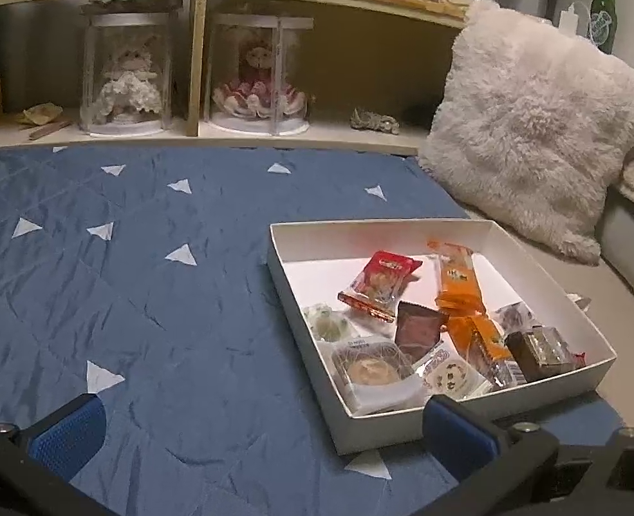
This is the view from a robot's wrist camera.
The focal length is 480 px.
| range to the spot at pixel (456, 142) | 79.0 cm |
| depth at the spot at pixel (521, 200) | 74.3 cm |
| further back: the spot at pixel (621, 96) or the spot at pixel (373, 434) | the spot at pixel (621, 96) |
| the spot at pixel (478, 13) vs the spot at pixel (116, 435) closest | the spot at pixel (116, 435) |
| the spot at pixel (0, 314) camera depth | 39.4 cm |
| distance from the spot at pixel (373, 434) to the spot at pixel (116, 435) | 20.0 cm |
